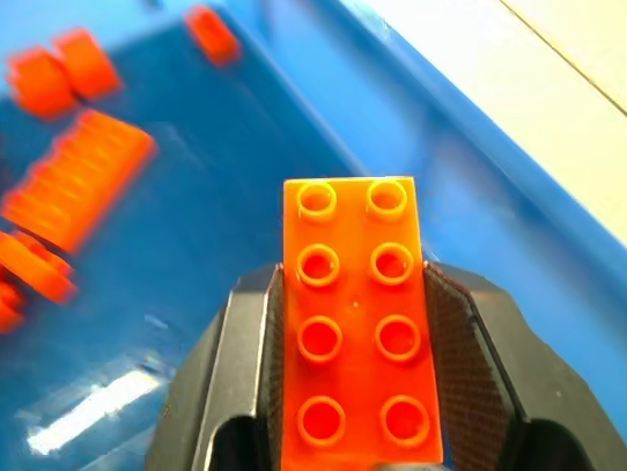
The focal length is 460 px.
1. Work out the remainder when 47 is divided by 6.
The remainder is 5.
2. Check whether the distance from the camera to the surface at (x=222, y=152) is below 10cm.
Nope
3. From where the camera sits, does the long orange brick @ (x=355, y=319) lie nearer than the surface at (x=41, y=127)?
Yep
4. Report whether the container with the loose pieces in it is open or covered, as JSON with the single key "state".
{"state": "open"}
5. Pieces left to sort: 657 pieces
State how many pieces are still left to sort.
There are 657 pieces left to sort.
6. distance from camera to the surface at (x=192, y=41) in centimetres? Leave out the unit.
23.7
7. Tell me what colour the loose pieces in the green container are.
The container is blue; the pieces are orange-red.
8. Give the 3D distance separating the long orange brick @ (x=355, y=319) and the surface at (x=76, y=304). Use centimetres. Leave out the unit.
12.7
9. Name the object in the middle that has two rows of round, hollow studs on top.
It is a toy building brick.
